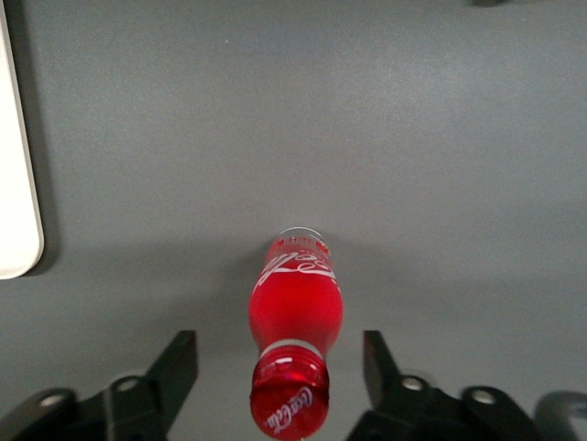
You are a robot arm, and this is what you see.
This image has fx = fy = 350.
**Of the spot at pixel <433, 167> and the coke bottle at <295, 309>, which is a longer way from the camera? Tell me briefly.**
Looks like the spot at pixel <433, 167>.

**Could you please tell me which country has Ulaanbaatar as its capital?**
Mongolia

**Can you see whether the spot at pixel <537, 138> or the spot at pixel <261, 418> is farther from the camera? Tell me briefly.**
The spot at pixel <537, 138> is farther.

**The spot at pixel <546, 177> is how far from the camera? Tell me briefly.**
Maybe 11.0in.

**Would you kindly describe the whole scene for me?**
A red bottle with white lettering and a red cap is on a plain grey surface, between two black gripper fingers at the bottom of the photo. Part of a white object with a rounded corner is visible at the left edge.

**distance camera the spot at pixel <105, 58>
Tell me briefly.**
I'd say 10.3in.

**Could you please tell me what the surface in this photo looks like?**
It is a plain, smooth grey surface.

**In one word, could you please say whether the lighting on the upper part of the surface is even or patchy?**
Even

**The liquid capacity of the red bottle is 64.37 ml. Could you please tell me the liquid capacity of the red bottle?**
The red bottle has a liquid capacity of 64.37 ml.

